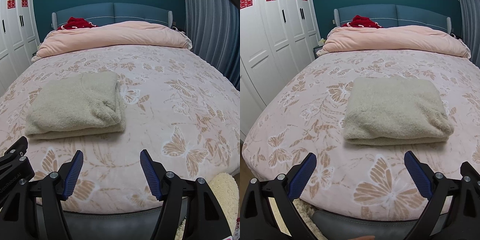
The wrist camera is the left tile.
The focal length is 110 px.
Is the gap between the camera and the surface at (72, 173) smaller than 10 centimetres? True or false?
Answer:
true
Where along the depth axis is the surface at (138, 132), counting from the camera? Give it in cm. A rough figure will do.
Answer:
Its depth is about 27 centimetres.
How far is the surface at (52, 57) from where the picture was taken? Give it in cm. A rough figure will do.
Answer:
I'd say 74 centimetres.
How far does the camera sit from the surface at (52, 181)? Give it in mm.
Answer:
I'd estimate 60 millimetres.
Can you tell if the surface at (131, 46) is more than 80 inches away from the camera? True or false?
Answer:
false
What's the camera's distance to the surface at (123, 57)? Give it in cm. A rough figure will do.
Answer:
I'd say 63 centimetres.
